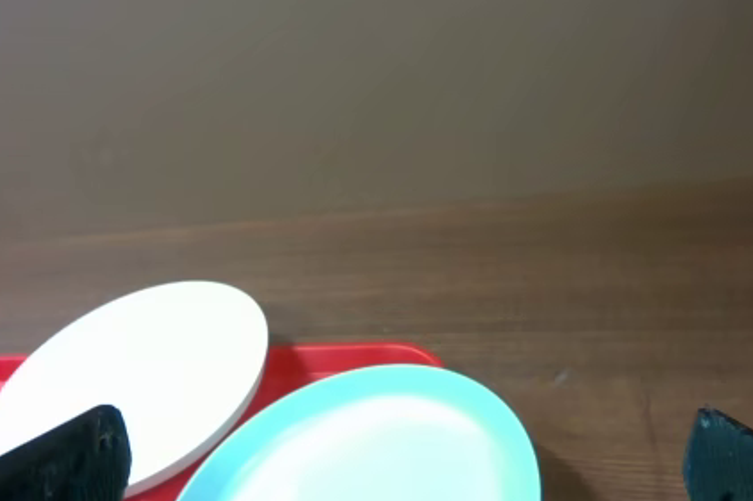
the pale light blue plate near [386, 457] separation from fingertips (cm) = 24.2
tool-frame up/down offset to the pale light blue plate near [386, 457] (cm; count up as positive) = -17.8
